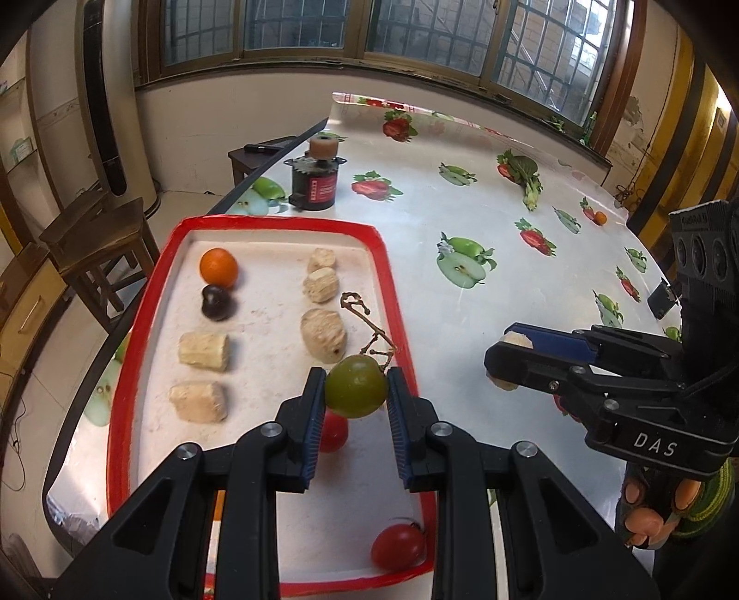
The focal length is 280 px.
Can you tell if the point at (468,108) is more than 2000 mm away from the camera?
no
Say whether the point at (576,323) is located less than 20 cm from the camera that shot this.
no
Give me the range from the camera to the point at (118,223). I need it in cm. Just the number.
71.1
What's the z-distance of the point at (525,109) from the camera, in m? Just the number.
0.948
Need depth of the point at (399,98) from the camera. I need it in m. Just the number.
1.044
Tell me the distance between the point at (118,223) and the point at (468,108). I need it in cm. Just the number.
150.0
